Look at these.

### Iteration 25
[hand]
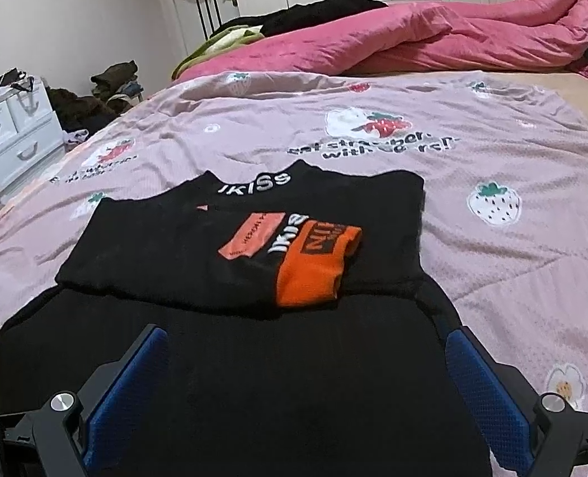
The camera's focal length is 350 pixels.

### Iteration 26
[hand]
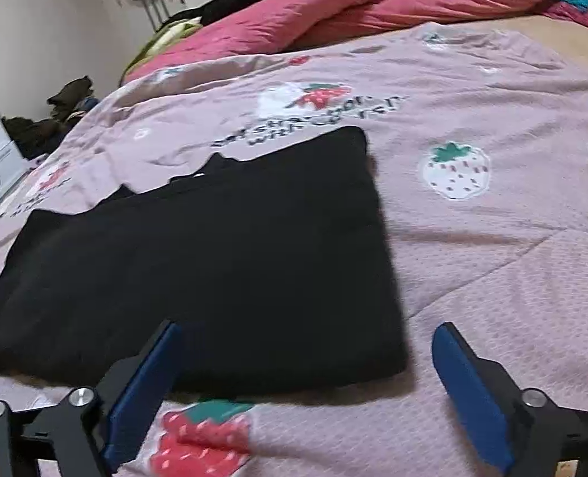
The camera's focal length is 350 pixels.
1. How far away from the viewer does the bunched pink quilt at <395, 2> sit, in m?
0.760 metres
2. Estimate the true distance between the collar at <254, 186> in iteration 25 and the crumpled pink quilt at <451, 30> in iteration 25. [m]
0.913 metres
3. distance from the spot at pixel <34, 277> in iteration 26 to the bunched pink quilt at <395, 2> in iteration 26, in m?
1.007 metres
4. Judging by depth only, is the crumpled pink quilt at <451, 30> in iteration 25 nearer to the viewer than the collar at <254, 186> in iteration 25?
nope
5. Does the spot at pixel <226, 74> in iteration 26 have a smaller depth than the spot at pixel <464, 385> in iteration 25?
nope
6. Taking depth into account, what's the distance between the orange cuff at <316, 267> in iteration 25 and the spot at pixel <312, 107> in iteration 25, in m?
0.479 metres
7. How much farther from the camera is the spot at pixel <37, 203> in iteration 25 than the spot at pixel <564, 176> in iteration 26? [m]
0.360 metres
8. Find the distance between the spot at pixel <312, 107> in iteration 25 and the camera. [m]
0.649 metres
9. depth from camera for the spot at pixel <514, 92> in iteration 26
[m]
0.291 metres
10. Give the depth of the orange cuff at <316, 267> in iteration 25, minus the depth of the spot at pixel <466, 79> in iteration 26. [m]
-0.100 metres
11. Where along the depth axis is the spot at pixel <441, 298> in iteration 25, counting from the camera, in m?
0.215 metres
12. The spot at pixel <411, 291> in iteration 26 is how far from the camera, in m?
0.174 metres
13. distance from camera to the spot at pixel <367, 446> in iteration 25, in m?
0.151 metres
